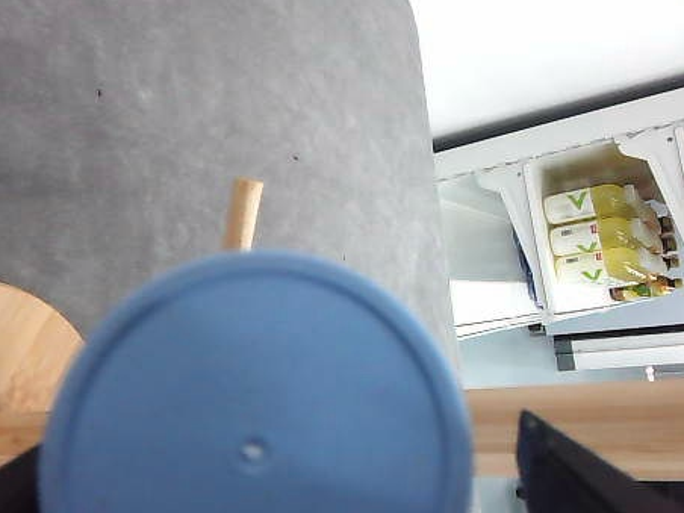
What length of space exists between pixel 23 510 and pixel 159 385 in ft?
0.09

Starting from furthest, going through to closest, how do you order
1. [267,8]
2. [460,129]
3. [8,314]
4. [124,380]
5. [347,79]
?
[460,129], [347,79], [267,8], [8,314], [124,380]

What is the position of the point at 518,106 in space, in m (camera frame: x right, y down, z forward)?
(0.383, -0.327, 1.534)

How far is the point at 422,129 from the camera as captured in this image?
3.053ft

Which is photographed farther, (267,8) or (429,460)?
(267,8)

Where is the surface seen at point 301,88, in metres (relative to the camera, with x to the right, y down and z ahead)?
(-0.038, -0.158, 0.649)

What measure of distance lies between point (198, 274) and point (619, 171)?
1798 millimetres

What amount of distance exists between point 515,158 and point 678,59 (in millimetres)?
380

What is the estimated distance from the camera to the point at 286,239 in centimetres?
58.1

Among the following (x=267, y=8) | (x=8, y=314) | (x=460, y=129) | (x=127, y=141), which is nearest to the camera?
(x=8, y=314)

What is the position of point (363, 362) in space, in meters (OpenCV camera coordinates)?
(0.003, 0.014, 0.094)

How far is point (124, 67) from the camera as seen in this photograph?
1.443 feet

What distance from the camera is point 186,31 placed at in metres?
0.51

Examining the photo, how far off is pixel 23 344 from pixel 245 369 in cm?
27.6

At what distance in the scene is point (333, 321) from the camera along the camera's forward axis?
94 millimetres

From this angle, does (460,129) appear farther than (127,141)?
Yes

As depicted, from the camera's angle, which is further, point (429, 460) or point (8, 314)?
point (8, 314)

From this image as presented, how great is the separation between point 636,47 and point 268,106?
952 millimetres

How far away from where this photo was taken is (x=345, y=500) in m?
0.09

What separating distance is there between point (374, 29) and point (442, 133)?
0.84m

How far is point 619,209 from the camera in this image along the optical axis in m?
1.68

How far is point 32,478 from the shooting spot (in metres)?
0.10

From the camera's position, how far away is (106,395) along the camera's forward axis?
0.292 feet
